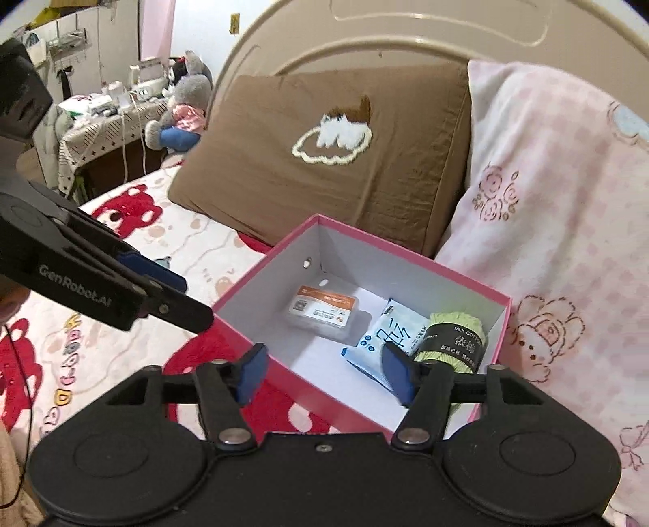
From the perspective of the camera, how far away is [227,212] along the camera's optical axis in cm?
56.7

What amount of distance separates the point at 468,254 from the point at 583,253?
0.15m

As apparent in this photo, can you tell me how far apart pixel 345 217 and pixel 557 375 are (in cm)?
35.9

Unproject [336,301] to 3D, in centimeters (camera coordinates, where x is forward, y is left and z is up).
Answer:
(40.8, -1.8, -2.7)

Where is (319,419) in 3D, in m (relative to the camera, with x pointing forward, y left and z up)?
(0.333, 0.005, -0.164)

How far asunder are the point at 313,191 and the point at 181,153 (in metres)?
0.89

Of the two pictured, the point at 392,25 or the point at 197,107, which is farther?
the point at 197,107

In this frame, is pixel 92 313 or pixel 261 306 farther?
pixel 261 306

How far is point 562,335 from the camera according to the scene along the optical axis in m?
0.27

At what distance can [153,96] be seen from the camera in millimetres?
1089

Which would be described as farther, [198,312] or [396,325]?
[396,325]

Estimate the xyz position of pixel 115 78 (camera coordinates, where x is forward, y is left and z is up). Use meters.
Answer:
(1.738, 1.839, 1.798)

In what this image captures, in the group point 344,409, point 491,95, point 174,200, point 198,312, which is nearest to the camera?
point 198,312

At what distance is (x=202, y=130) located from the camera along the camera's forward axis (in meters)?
1.04

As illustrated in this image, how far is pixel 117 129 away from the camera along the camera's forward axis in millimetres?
927

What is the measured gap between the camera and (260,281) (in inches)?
14.62

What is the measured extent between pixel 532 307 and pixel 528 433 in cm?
31.8

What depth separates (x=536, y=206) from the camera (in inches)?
10.27

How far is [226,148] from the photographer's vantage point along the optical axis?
57.0cm

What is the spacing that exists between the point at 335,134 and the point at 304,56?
0.29m

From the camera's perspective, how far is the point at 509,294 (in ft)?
1.03

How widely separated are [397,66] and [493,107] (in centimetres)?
18.4

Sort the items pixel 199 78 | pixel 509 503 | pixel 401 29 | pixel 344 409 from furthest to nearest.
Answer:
pixel 199 78 → pixel 401 29 → pixel 344 409 → pixel 509 503
